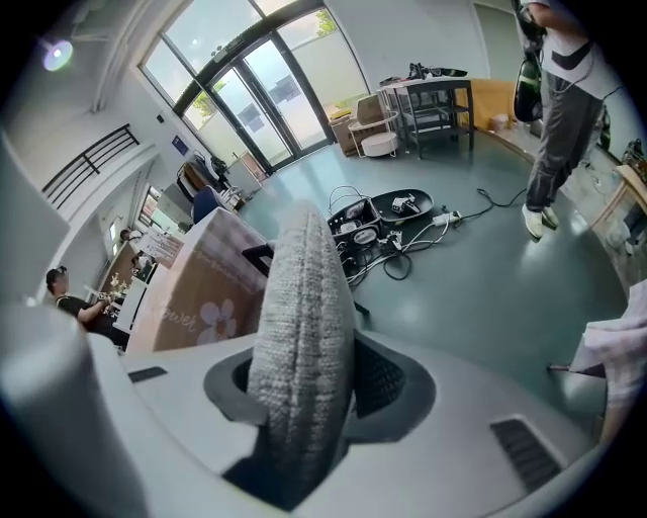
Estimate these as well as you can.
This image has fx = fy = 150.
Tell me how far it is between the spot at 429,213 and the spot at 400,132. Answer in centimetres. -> ~151.8 cm
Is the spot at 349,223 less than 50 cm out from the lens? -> No
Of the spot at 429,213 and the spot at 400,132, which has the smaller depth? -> Closer: the spot at 429,213
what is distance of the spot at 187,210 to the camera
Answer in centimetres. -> Looks like 345.6 cm.
